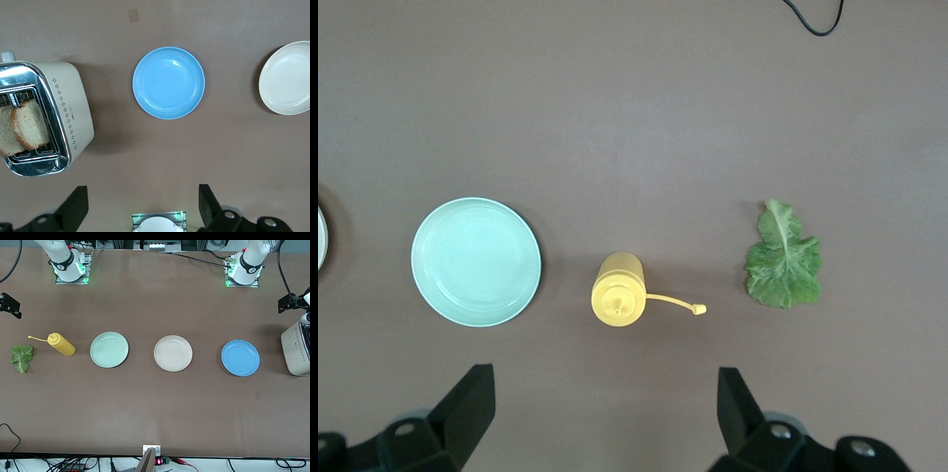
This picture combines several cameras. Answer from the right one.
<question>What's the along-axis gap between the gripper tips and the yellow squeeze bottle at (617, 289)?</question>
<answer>Projected onto the approach axis, the distance from the fingertips to the yellow squeeze bottle at (617, 289) comes to 259 millimetres.</answer>
